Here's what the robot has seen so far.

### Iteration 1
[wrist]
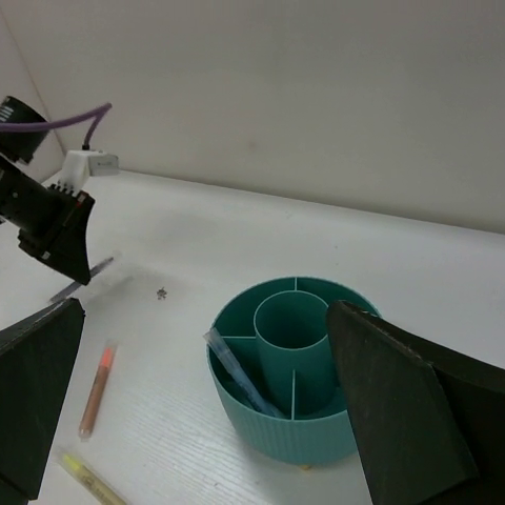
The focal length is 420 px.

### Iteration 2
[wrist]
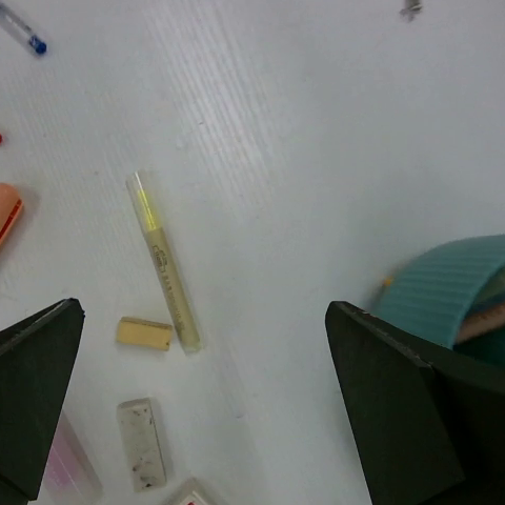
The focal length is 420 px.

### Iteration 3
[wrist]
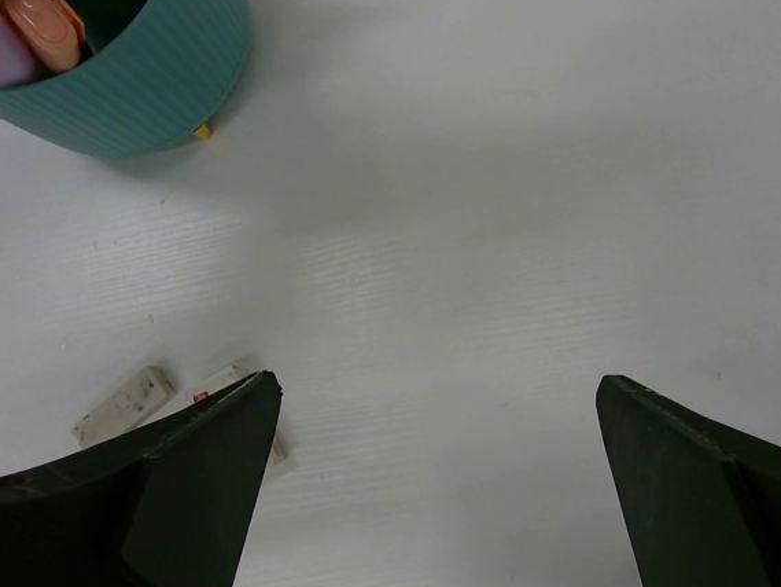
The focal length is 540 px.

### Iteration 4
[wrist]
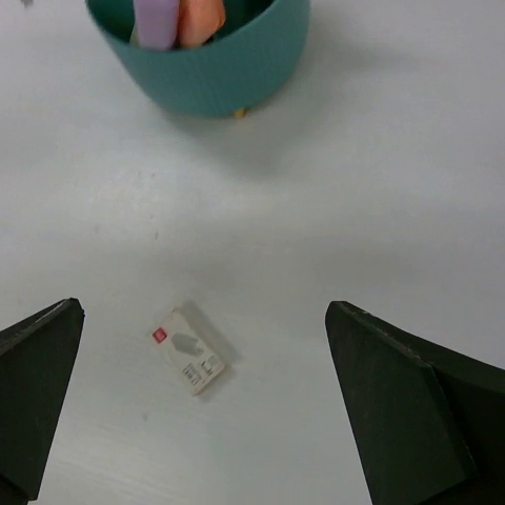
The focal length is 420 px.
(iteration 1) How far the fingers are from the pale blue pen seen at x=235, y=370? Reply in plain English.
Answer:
Distance from the fingertips to the pale blue pen seen at x=235, y=370: 0.21 meters.
